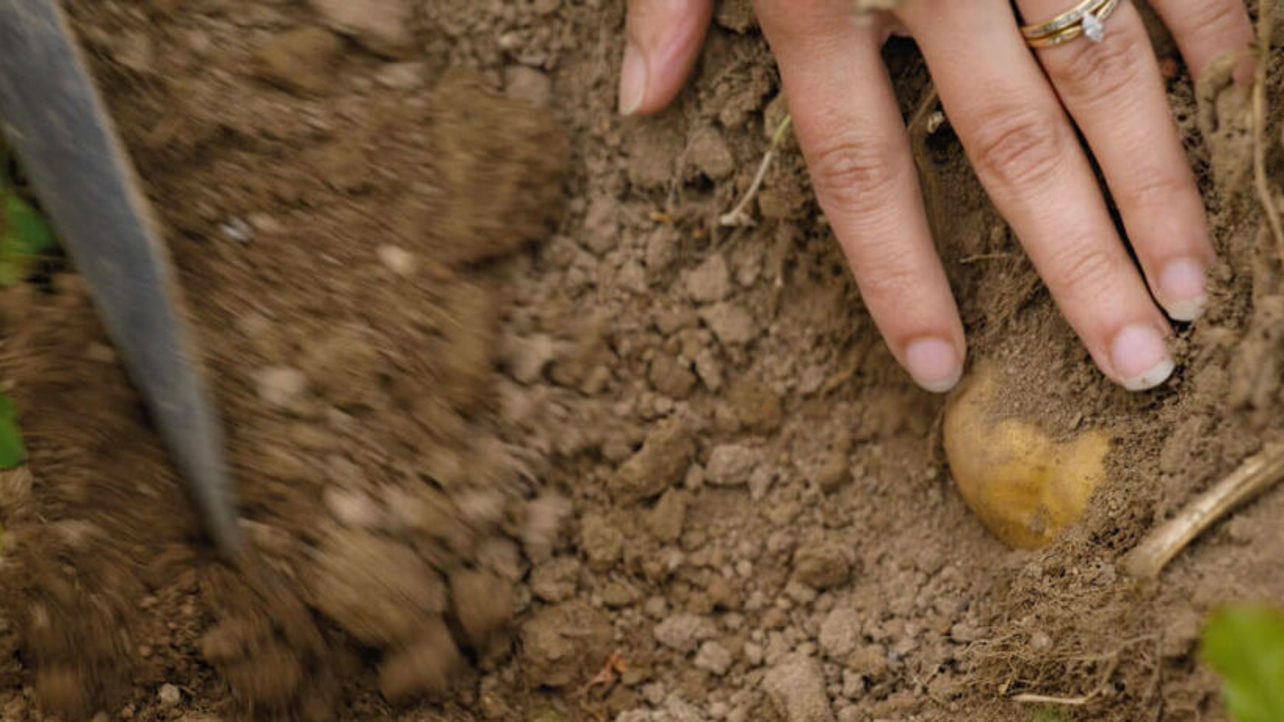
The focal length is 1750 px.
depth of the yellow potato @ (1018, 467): 0.33 m.
